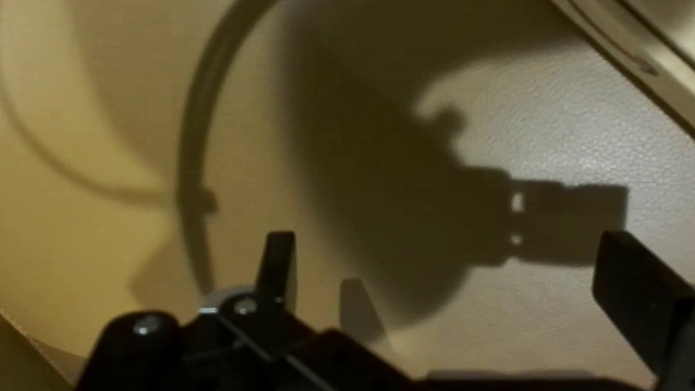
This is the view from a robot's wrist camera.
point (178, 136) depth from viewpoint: 0.244 m
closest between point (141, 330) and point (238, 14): point (141, 330)
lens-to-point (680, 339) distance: 0.098 m
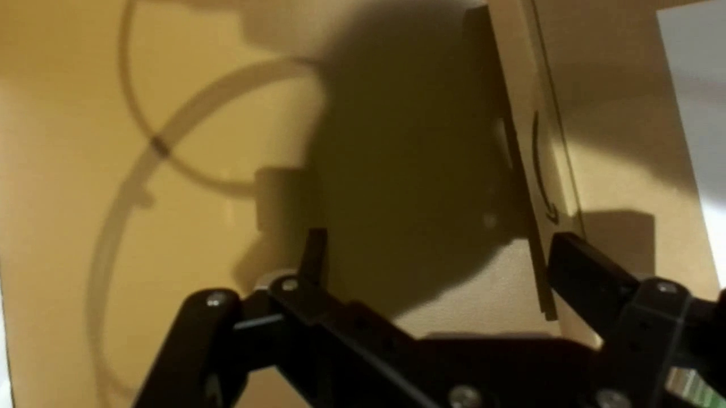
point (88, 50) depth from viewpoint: 0.226 m
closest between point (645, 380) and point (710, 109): point (645, 380)
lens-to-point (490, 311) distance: 0.211 m
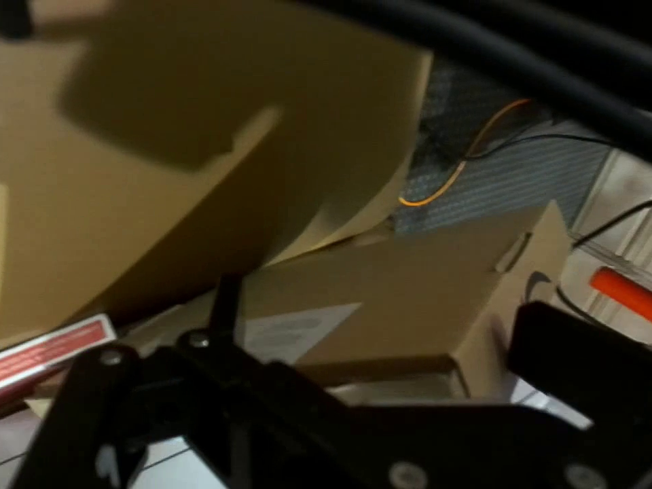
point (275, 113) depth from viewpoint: 0.270 m
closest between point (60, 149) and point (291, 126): point (60, 149)
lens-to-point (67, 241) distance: 0.240 m
